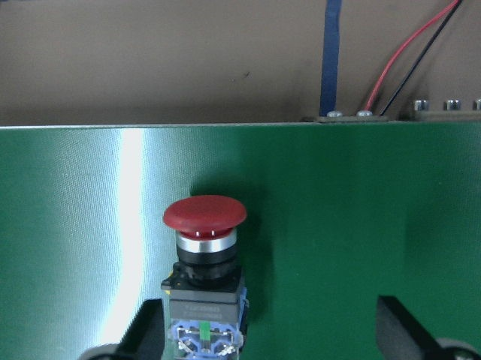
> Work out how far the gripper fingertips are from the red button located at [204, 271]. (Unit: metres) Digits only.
0.033
